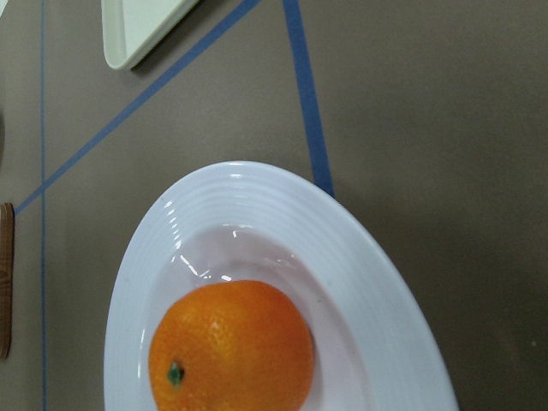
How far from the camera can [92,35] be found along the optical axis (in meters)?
0.41

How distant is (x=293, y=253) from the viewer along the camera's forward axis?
0.527ft

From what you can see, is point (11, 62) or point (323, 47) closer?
point (323, 47)

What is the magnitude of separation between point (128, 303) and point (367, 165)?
0.17 m

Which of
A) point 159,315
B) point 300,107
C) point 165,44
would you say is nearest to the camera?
point 300,107

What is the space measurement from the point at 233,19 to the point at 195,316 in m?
0.18

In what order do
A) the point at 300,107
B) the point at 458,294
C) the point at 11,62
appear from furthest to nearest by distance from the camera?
the point at 11,62
the point at 300,107
the point at 458,294

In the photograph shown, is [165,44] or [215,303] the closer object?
[215,303]

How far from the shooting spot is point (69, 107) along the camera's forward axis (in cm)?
43.6

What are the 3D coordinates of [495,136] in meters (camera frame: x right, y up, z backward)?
(0.078, 0.024, -0.140)

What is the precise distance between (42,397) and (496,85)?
1.679 feet

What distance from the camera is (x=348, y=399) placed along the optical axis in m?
0.16

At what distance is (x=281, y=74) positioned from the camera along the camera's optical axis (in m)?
0.22

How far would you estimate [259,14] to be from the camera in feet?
0.76

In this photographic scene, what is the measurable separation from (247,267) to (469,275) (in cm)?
10.2

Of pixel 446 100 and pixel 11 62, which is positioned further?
pixel 11 62

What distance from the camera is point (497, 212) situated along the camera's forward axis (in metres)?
0.14

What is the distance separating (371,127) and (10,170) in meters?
0.60

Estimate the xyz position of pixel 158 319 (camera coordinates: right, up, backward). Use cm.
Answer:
(-6.9, -6.8, -23.4)

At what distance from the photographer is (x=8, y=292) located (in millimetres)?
535

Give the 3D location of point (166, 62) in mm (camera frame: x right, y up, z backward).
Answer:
(-82, 107, -300)

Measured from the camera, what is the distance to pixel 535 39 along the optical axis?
13.4cm

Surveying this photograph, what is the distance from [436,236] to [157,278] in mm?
156
